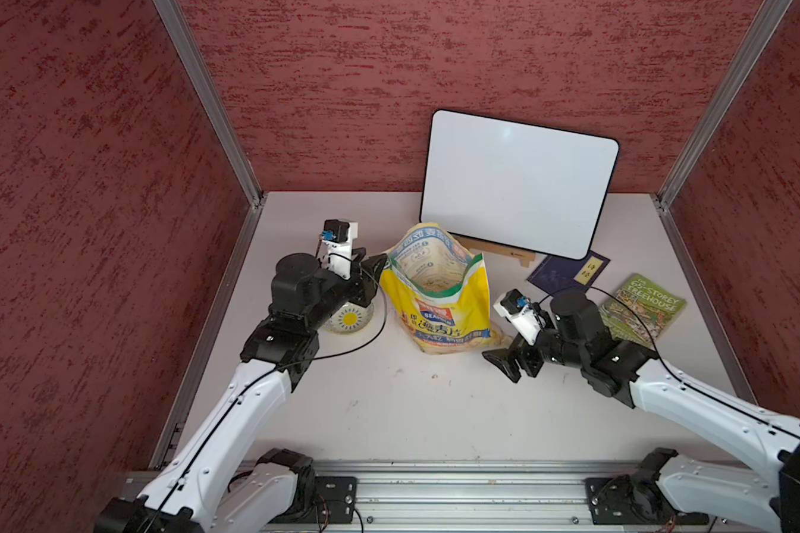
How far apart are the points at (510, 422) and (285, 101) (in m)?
0.882
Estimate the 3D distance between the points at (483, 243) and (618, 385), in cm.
52.5
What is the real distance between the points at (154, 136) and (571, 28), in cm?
86.7
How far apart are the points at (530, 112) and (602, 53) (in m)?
0.200
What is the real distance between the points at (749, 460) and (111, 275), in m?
0.946
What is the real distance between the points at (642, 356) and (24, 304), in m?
0.843
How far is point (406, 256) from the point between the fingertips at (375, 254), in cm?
8.1
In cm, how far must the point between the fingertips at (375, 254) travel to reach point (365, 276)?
10.6
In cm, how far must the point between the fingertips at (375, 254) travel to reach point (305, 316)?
21.8
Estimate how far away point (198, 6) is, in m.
0.873
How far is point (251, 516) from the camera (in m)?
0.531
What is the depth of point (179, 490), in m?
0.414
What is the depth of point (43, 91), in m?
0.603
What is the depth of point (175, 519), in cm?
39.9
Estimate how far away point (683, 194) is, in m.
1.204
